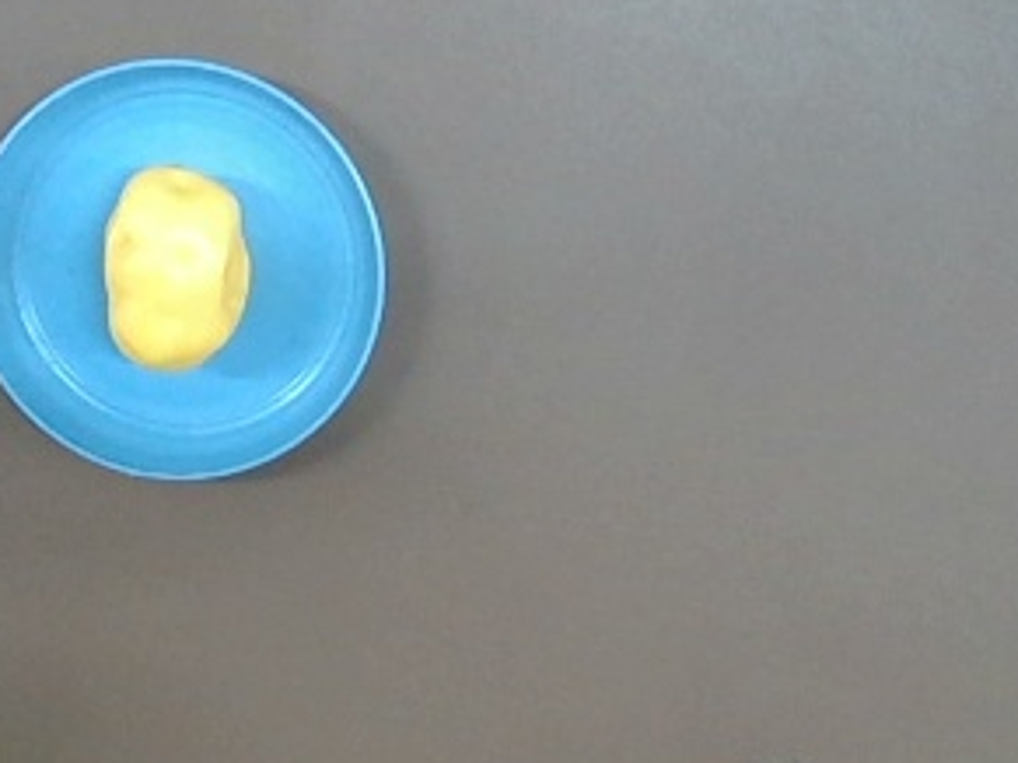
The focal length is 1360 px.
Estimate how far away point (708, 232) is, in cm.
64.6
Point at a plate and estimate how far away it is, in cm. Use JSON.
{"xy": [236, 414], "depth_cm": 65.7}
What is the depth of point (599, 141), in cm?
64.1
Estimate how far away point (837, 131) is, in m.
0.636
